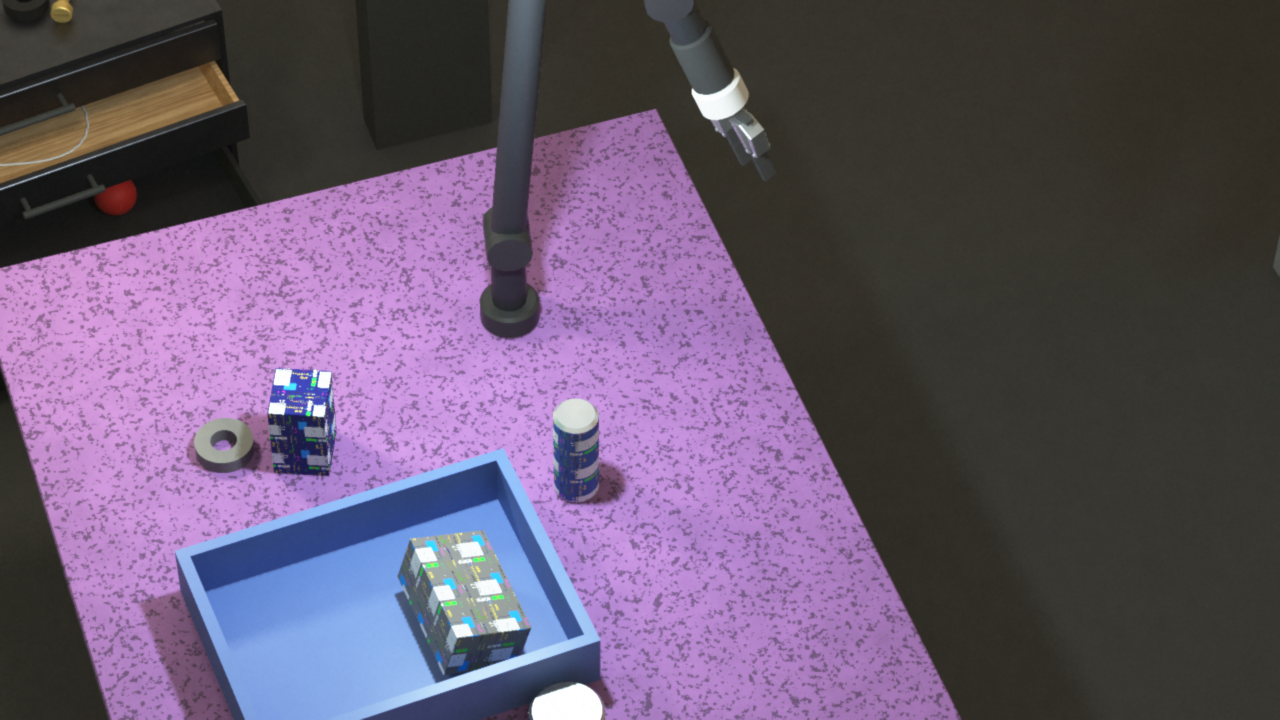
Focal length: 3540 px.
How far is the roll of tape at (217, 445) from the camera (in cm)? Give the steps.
Actual size ≈ 7.0 cm
Edges: (194, 445), (253, 445)
Apparent size = 253 - 194 = 59 px
Distance = focal length × actual size / apparent size = 3540 × 7.0 / 59 = 420.0 cm
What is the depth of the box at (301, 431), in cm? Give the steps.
Actual size ≈ 12.8 cm
Edges: (299, 474), (304, 370)
Apparent size = √((304 - 299)² + (474 - 370)²) = 104 px
Distance = focal length × actual size / apparent size = 3540 × 12.8 / 104 = 435.7 cm
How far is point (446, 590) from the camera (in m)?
3.965
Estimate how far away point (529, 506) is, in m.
4.060
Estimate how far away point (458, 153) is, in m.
5.401
